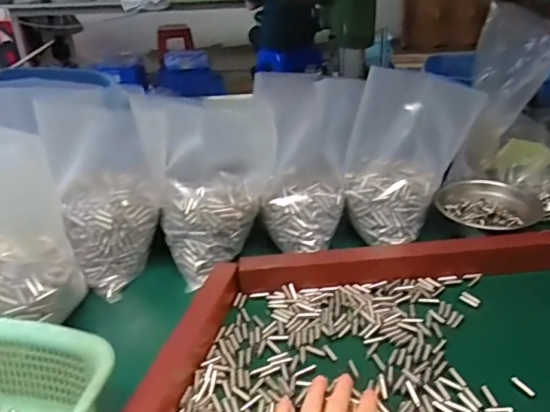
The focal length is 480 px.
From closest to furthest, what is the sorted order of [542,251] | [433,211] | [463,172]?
[542,251] → [433,211] → [463,172]

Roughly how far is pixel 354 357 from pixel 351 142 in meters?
0.263

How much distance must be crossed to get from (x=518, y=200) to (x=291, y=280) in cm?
32.7

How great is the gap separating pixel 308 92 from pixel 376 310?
0.250 meters

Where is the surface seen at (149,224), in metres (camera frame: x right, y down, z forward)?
(-0.151, 0.023, 0.583)

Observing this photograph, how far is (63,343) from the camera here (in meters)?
0.390

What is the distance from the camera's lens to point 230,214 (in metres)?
0.562

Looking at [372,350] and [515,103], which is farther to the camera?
[515,103]

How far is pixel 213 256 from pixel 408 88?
30.5 cm

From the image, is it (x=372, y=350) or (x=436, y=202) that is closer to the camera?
(x=372, y=350)

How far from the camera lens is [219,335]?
0.488 metres

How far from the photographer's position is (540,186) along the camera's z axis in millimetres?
648

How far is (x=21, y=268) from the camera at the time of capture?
471 millimetres

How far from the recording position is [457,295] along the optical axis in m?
0.523

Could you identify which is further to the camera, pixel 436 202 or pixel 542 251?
pixel 436 202

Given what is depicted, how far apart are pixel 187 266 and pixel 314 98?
24.8 centimetres

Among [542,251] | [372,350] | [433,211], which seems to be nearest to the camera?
[372,350]

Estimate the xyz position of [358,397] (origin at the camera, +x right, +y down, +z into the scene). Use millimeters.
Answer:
(72, 165, 410)

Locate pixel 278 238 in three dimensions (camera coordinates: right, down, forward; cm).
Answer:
(0.5, 4.0, 59.4)

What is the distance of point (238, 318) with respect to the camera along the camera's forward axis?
51.2cm

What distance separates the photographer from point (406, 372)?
1.392ft

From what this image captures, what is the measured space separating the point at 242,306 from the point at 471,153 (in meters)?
0.378

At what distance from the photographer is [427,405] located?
0.397 meters
